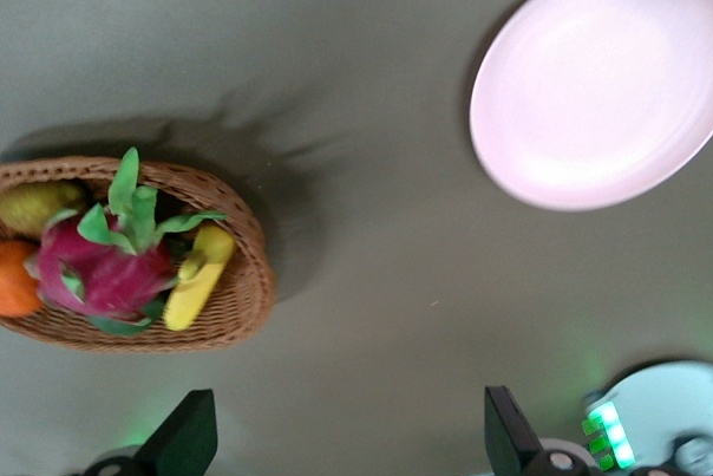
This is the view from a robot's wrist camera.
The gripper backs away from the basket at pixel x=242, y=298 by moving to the right.
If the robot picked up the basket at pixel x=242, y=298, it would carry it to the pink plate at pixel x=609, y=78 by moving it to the right in the frame.
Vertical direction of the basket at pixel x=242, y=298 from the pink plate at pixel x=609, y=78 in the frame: down
